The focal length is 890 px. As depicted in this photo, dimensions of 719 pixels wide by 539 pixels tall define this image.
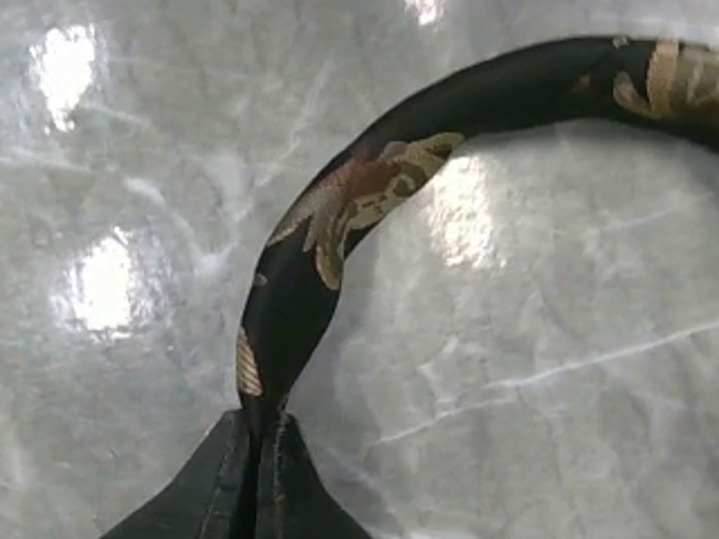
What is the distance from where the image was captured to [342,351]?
166mm

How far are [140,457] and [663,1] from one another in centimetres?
12.9

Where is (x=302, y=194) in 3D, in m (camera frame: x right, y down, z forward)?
(-0.011, -0.013, 0.161)

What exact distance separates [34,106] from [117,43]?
2.0cm

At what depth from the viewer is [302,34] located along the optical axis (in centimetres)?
16.6

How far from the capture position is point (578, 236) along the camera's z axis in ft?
0.550

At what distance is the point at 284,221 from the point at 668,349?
0.246 feet

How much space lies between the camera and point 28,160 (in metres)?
0.165

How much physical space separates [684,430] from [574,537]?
0.029 metres

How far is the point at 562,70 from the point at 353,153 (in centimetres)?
3.9

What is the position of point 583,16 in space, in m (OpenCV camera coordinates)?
(0.040, -0.046, 0.168)

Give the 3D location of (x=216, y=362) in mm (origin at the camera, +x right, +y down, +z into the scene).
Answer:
(-27, 18, 166)

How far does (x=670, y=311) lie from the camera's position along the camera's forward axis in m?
0.168

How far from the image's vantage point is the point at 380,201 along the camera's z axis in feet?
0.536

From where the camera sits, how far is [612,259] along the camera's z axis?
0.168m

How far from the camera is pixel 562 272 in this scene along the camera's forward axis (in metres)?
0.168

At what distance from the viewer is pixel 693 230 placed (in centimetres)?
16.8

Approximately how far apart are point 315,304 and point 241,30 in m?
0.053
